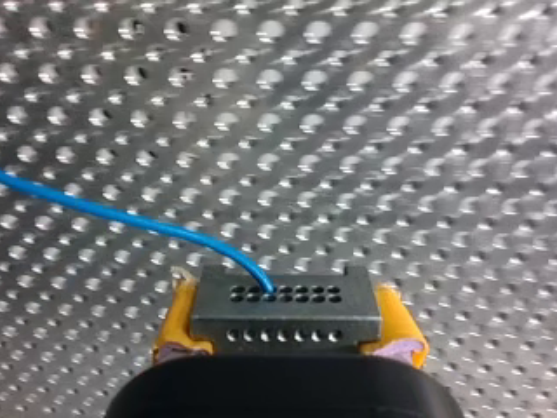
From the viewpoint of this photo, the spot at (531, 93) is 23 centimetres away.
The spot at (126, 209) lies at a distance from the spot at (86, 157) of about 3 centimetres.
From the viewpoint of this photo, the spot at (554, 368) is 31 centimetres away.
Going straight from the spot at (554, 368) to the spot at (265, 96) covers 24 centimetres.
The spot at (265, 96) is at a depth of 24 centimetres.
